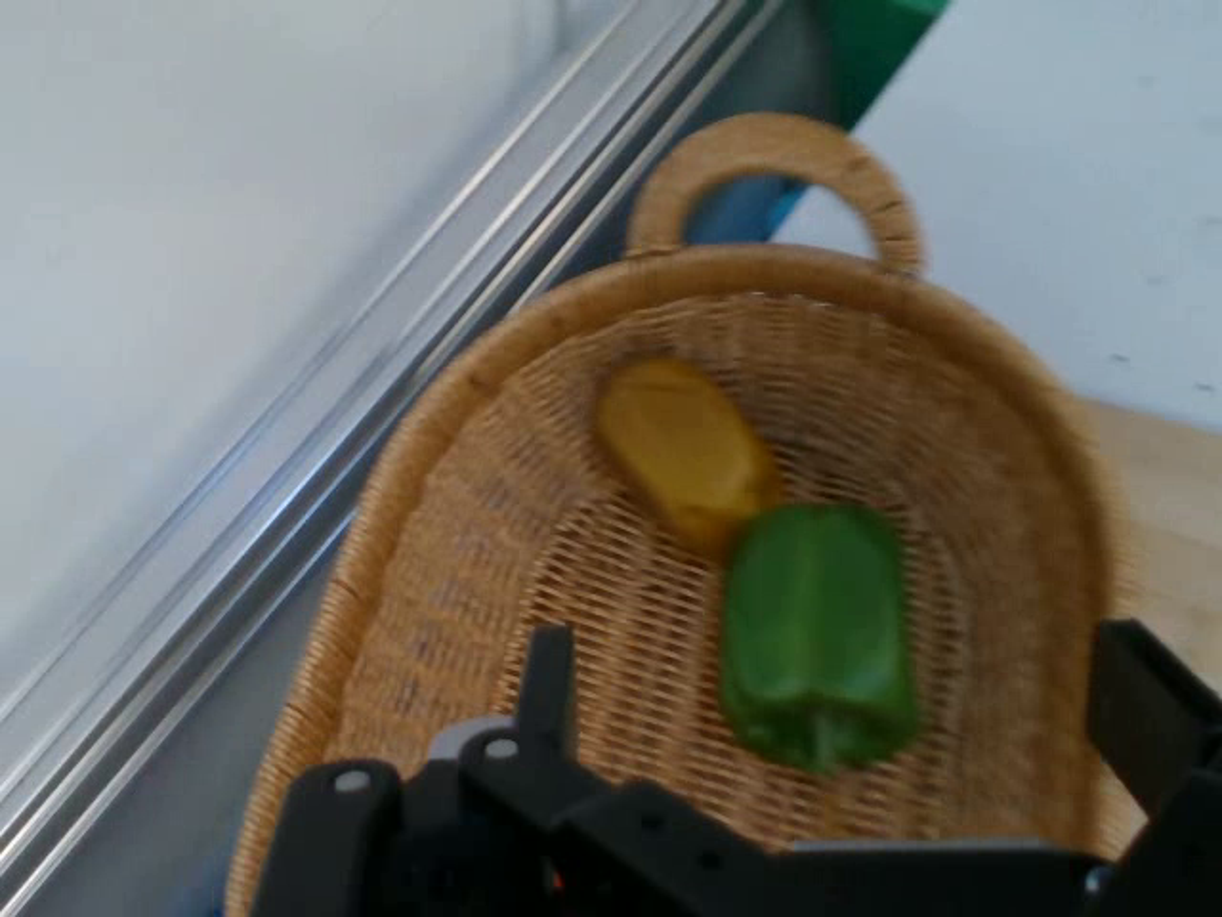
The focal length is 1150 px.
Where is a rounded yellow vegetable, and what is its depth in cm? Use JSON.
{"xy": [680, 440], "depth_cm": 43.2}
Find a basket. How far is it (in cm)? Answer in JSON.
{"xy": [892, 402], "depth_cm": 45.4}
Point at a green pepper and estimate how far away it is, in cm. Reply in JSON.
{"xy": [816, 673], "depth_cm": 36.5}
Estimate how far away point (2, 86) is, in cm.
43.1
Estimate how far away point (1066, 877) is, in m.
0.10
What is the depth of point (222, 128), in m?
0.52
